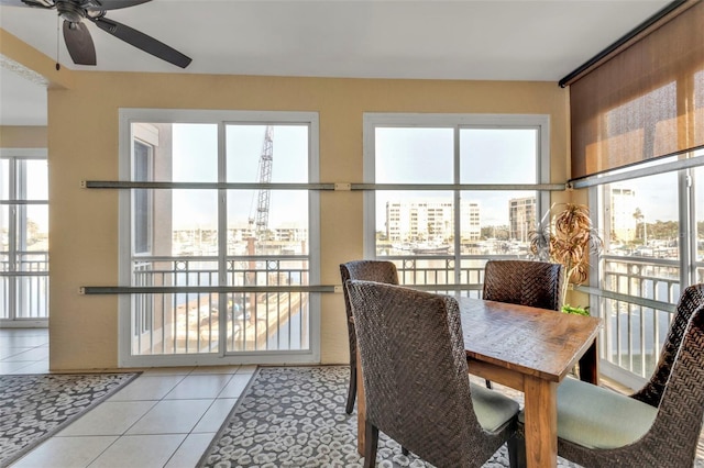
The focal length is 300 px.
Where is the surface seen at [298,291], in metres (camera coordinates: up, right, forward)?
(-0.56, -0.51, 2.86)

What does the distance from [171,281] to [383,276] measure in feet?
7.16

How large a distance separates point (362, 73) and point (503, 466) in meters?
3.12

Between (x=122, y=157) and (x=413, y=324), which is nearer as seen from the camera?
(x=413, y=324)

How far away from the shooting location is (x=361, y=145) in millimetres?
2891

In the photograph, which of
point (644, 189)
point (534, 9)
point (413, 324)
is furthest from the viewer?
point (644, 189)

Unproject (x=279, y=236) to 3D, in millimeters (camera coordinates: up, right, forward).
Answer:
(-27, -712, 2936)

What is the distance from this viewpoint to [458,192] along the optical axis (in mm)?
2971

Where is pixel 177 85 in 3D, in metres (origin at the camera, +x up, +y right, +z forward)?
(1.42, -1.66, 2.83)

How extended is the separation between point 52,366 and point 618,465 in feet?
13.4

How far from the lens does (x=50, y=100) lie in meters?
2.75

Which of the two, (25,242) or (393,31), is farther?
(25,242)

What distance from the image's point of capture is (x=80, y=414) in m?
2.09

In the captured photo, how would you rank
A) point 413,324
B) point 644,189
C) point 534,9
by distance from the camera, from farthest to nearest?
1. point 644,189
2. point 534,9
3. point 413,324

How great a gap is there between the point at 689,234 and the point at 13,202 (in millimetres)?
7171

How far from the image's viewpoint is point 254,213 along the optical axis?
2918 millimetres

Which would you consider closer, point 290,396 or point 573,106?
point 290,396

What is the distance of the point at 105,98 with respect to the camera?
9.15 feet

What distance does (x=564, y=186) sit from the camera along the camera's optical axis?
2.94 meters

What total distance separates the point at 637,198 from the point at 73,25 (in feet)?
13.3

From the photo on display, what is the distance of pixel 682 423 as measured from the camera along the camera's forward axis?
96 cm

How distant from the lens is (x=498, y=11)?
2018mm

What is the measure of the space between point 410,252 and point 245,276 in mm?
1666
